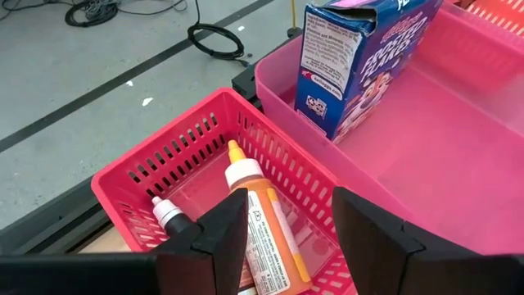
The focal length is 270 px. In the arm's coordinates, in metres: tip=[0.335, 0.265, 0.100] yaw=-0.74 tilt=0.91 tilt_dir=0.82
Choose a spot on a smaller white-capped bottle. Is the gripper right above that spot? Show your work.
Smaller white-capped bottle: at (168, 215)
Going straight down, the gripper lands at: (279, 236)
Offset right in the image ≈ -0.079 m
Offset up in the image ≈ 0.020 m
Image right, in the arm's axes = (cos(yaw), sin(yaw)) = (cos(-0.74), sin(-0.74)) = (0.738, -0.674)
Image up, in the arm's axes = (-sin(yaw), cos(yaw)) = (0.674, 0.738)
Move = offset right × image right + offset up × image up = -0.079 × (0.738, -0.674) + 0.020 × (0.674, 0.738) = (-0.045, 0.068) m
New position = tip + move = (0.335, 0.265) + (-0.045, 0.068) = (0.290, 0.333) m
Distance to move = √((-0.045)² + 0.068²) = 0.082 m
Lined up (within 0.02 m)? 0.082 ≥ 0.02, so no
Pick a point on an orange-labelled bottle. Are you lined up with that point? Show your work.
Orange-labelled bottle: at (267, 233)
Going straight down, the gripper lands at: (279, 236)
Offset right in the image ≈ -0.008 m
Offset up in the image ≈ 0.002 m
Image right, in the arm's axes = (cos(yaw), sin(yaw)) = (cos(-0.74), sin(-0.74)) = (0.738, -0.674)
Image up, in the arm's axes = (-sin(yaw), cos(yaw)) = (0.674, 0.738)
Move = offset right × image right + offset up × image up = -0.008 × (0.738, -0.674) + 0.002 × (0.674, 0.738) = (-0.005, 0.007) m
New position = tip + move = (0.335, 0.265) + (-0.005, 0.007) = (0.330, 0.272) m
Distance to move = √((-0.005)² + 0.007²) = 0.009 m
Lined up (within 0.02 m)? 0.009 < 0.02, so yes
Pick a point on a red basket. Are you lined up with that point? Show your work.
Red basket: at (176, 156)
Going straight down, the gripper lands at: (279, 236)
Offset right in the image ≈ -0.075 m
Offset up in the image ≈ 0.060 m
Image right, in the arm's axes = (cos(yaw), sin(yaw)) = (cos(-0.74), sin(-0.74)) = (0.738, -0.674)
Image up, in the arm's axes = (-sin(yaw), cos(yaw)) = (0.674, 0.738)
Move = offset right × image right + offset up × image up = -0.075 × (0.738, -0.674) + 0.060 × (0.674, 0.738) = (-0.015, 0.095) m
New position = tip + move = (0.335, 0.265) + (-0.015, 0.095) = (0.320, 0.360) m
Distance to move = √((-0.015)² + 0.095²) = 0.096 m
Lined up (within 0.02 m)? 0.096 ≥ 0.02, so no
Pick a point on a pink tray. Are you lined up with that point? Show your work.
Pink tray: at (458, 164)
Going straight down, the gripper lands at: (279, 236)
Offset right in the image ≈ 0.159 m
Offset up in the image ≈ 0.068 m
Image right, in the arm's axes = (cos(yaw), sin(yaw)) = (cos(-0.74), sin(-0.74)) = (0.738, -0.674)
Image up, in the arm's axes = (-sin(yaw), cos(yaw)) = (0.674, 0.738)
Move = offset right × image right + offset up × image up = 0.159 × (0.738, -0.674) + 0.068 × (0.674, 0.738) = (0.163, -0.057) m
New position = tip + move = (0.335, 0.265) + (0.163, -0.057) = (0.498, 0.208) m
Distance to move = √(0.163² + (-0.057)²) = 0.173 m
Lined up (within 0.02 m)? 0.173 ≥ 0.02, so no
